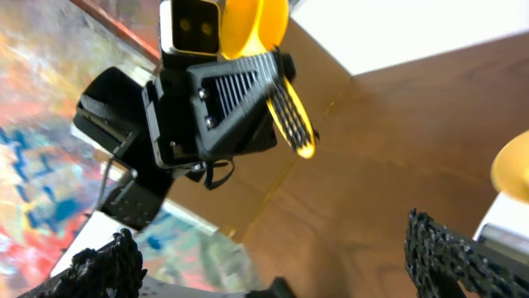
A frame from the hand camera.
If the box drawn around the scoop at (252, 34) is expanded until it covers the white platform at (500, 223) too, which vertical edge of the box stays where it was, the left or right one?
[A] left
[B] right
Answer:
[A] left
Under the rule 'ignore the white platform at (500, 223) unless it is the farther of it and the scoop at (252, 34) from the lens', is the white platform at (500, 223) ignored?
[A] no
[B] yes
Answer:
[A] no
If two balls were rolled at equal speed straight from the camera, one to the white platform at (500, 223) and one to the scoop at (252, 34), which object would be hit later, the white platform at (500, 223) or the scoop at (252, 34)?
[A] the scoop
[B] the white platform
Answer:
[B] the white platform
If the frame were rotated by two half-turns, where would the scoop at (252, 34) sit relative to the white platform at (500, 223), right or left?
[A] left
[B] right
Answer:
[A] left
